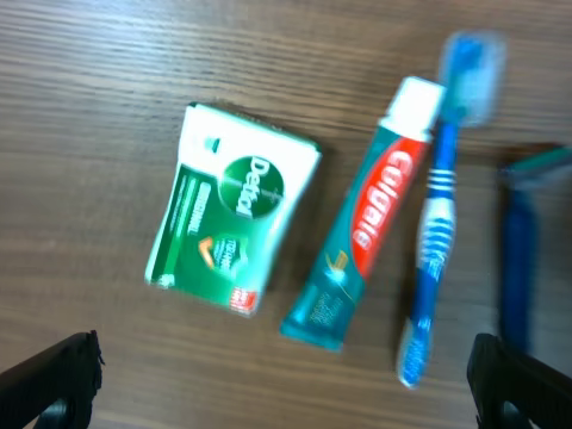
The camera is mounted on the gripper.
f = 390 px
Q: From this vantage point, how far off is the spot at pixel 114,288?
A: About 21.5cm.
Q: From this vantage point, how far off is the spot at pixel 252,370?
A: About 23.1cm.
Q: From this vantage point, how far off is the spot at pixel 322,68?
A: About 17.2cm.
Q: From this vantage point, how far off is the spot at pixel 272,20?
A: About 16.6cm.
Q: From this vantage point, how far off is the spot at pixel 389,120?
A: About 16.2cm.
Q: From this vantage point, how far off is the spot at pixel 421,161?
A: About 18.3cm.
